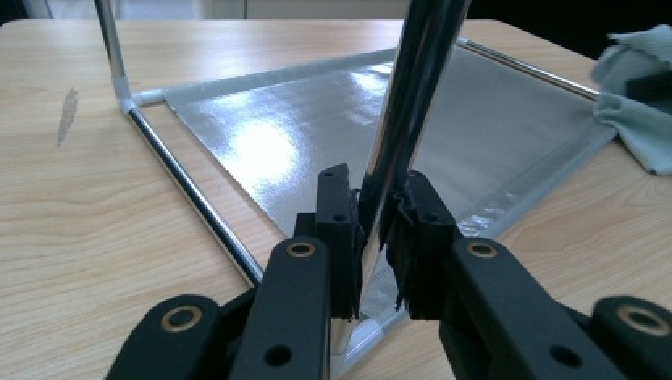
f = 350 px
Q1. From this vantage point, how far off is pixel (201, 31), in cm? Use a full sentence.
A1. Measured from the camera, pixel (201, 31) is 44.5 cm away.

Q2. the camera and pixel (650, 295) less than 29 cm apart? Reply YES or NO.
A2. YES.

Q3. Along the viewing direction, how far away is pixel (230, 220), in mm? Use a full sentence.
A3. The camera is separated from pixel (230, 220) by 207 mm.

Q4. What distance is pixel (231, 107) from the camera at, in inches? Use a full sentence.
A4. In this image, the depth of pixel (231, 107) is roughly 12.1 in.

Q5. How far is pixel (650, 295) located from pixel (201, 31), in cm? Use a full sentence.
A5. From pixel (650, 295) to pixel (201, 31) it is 50.4 cm.

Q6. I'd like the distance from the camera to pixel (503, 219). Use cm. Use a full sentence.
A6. Relative to the camera, pixel (503, 219) sits at a depth of 24.0 cm.

